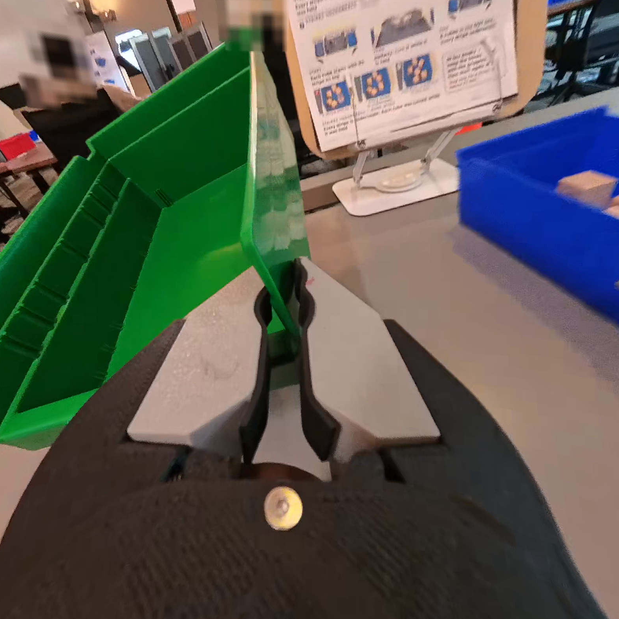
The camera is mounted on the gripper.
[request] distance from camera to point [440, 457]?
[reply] About 0.065 m from the camera.
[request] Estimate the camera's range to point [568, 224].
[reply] Roughly 0.312 m from the viewpoint.
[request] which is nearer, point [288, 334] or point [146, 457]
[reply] Point [146, 457] is nearer the lens.
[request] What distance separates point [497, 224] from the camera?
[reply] Estimated at 0.403 m.
